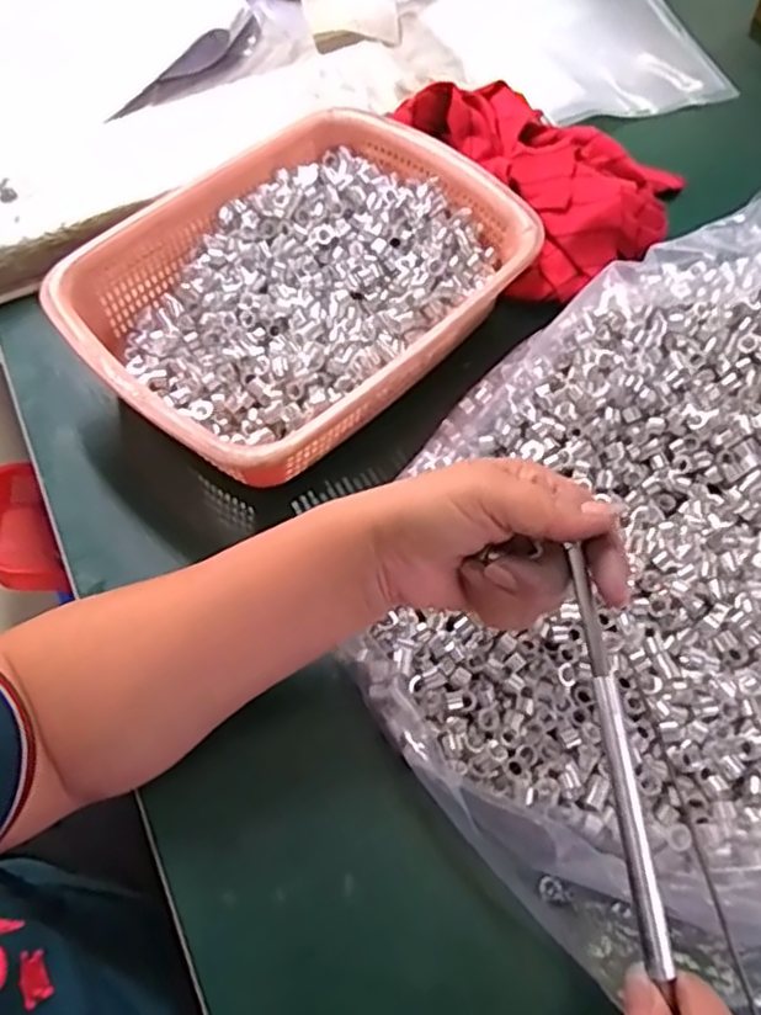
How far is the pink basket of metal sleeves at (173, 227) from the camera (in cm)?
54.5
